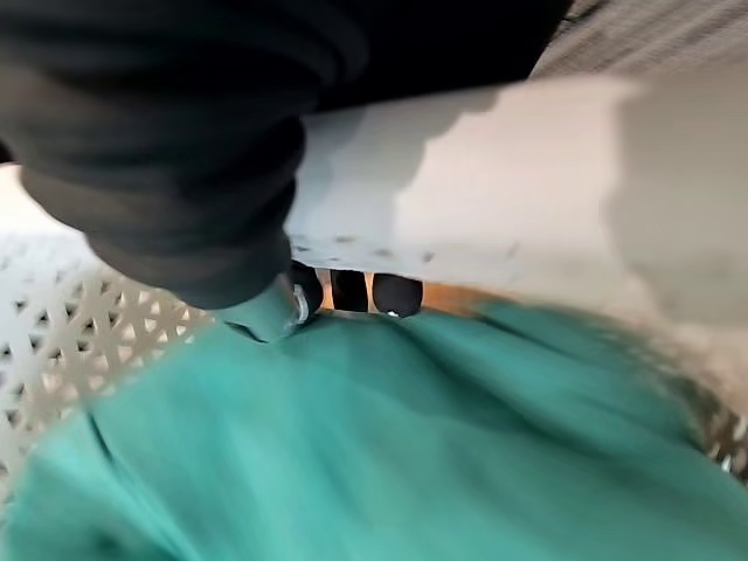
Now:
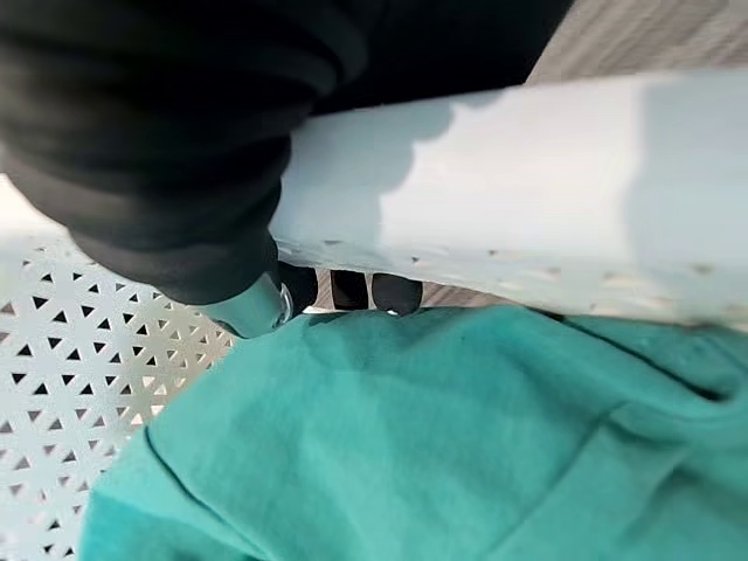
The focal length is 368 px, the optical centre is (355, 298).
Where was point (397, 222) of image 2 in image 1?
moved
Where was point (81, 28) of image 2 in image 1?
on the gripper
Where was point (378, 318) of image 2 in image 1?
moved
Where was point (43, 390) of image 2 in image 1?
out of view
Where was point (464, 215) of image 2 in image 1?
moved
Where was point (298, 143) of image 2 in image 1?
moved
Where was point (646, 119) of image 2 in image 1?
moved
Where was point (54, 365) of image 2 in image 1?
out of view
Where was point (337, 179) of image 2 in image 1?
moved
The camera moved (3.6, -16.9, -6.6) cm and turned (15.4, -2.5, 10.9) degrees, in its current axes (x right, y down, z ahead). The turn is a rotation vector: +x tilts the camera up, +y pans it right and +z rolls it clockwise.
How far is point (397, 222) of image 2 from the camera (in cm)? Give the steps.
Same point in image 1: it moved, so can't triangulate
Depth ≈ 6.8 cm
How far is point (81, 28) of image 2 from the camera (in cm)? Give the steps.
Same point in image 1: it moves with the camera, so can't triangulate
Depth ≈ 3.6 cm
